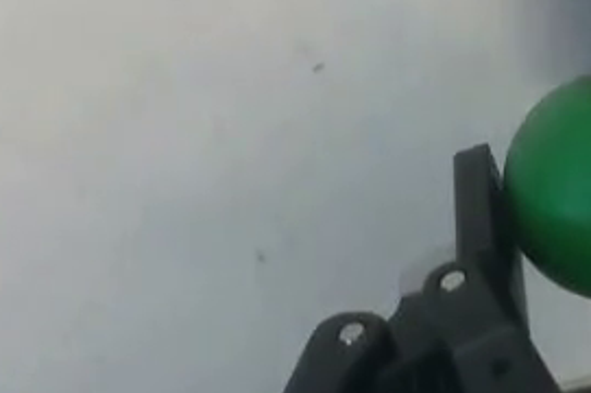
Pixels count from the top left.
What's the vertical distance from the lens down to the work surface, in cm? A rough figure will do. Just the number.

36

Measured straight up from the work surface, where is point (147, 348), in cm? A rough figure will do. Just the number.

0

